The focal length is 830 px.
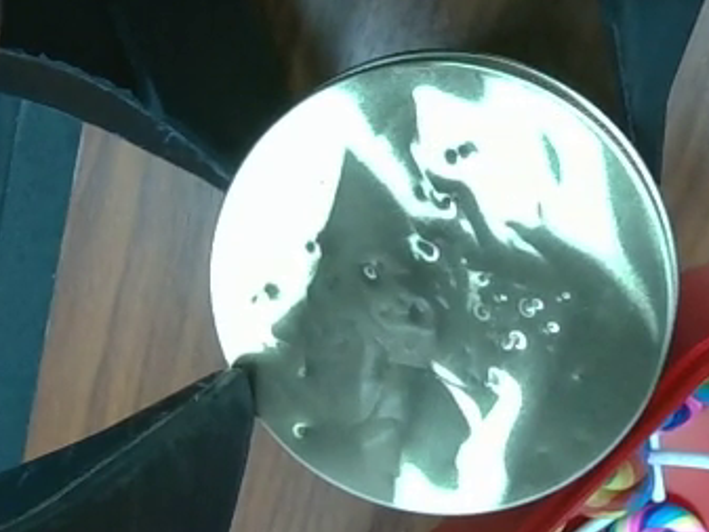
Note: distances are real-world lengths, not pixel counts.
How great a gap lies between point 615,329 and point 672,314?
1.0 centimetres

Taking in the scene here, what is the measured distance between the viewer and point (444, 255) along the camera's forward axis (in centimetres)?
14.2

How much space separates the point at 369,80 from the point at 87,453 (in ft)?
0.231

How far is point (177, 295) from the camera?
237 millimetres

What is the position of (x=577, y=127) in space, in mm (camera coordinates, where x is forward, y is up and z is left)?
(131, 23, -36)

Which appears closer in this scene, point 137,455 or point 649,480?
point 137,455

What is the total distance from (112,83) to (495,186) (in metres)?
0.067

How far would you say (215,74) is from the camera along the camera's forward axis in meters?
0.162

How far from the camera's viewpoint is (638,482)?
8.00 inches

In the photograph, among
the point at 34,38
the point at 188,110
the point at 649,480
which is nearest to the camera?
the point at 34,38

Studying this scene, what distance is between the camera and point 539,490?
14.8cm

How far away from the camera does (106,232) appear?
0.780ft

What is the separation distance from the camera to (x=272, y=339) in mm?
155

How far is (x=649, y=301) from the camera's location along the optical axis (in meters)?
0.135

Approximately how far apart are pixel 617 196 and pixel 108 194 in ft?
0.489

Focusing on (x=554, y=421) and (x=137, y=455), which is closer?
(x=137, y=455)

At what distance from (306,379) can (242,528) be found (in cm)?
11.1

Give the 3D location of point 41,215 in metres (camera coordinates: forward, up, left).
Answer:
(0.247, 0.014, 0.086)

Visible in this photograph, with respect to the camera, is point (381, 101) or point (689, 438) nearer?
point (381, 101)

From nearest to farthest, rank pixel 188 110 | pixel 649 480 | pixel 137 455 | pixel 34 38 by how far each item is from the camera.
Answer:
pixel 137 455, pixel 34 38, pixel 188 110, pixel 649 480

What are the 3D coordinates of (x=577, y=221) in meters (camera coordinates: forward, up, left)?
(0.135, 0.007, -0.037)

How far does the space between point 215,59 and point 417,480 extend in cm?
8.7

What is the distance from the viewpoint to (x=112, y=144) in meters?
0.232
